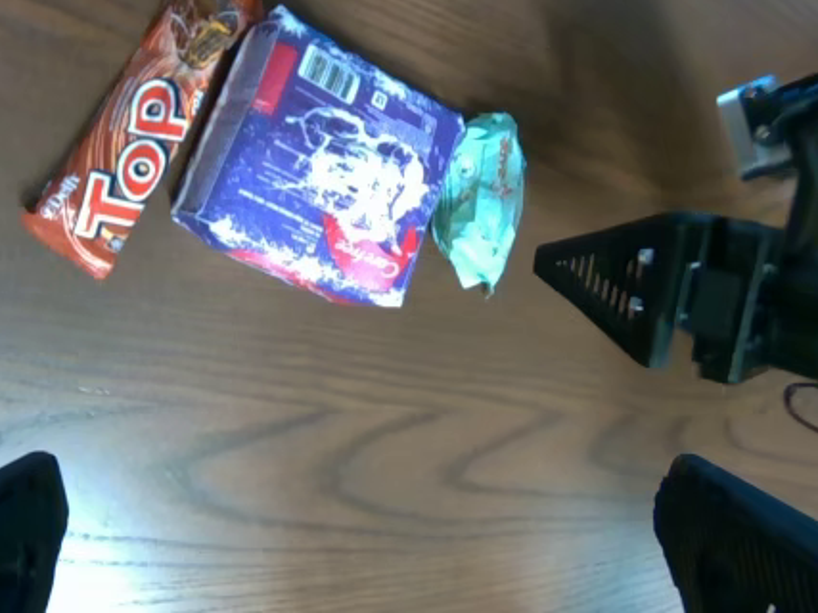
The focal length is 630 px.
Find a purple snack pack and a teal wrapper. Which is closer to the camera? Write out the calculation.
Purple snack pack: at (313, 181), depth ≈ 31.6 cm
Teal wrapper: at (476, 219), depth ≈ 38.2 cm
Comparison: 31.6 < 38.2
Closer to the camera: purple snack pack
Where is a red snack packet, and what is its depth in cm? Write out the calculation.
Pixel: (83, 213)
Edge pixels: (115, 86), (187, 130)
Size in the image = √((187 − 115)² + (130 − 86)²) = 84 px
Physical size ≈ 4.3 cm
Distance = focal length × physical size / size in the image = 630 × 4.3 / 84 = 32.2 cm
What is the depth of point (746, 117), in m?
0.26
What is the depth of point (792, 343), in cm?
24.8
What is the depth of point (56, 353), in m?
0.32
